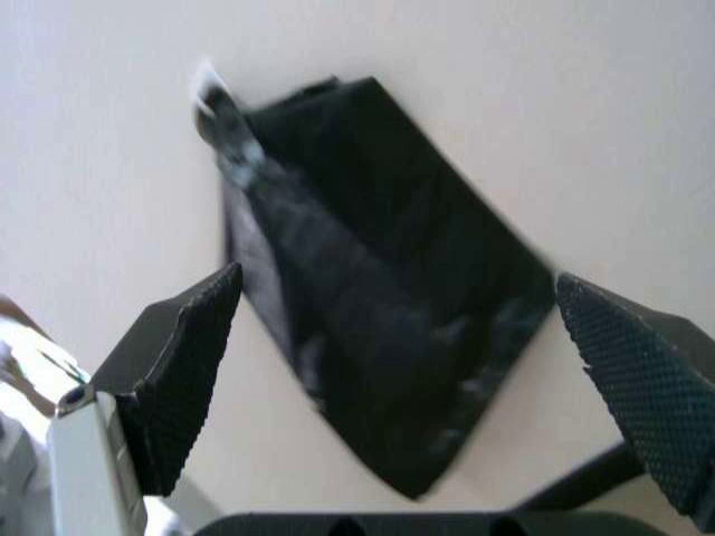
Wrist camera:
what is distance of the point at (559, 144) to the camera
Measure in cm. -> 43.9
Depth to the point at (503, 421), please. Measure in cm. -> 59.1
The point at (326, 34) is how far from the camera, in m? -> 0.456
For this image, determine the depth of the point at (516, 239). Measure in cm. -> 48.1
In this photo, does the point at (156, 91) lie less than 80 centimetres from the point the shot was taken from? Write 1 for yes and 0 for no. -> 1
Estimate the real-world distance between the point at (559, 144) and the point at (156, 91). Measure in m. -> 0.554
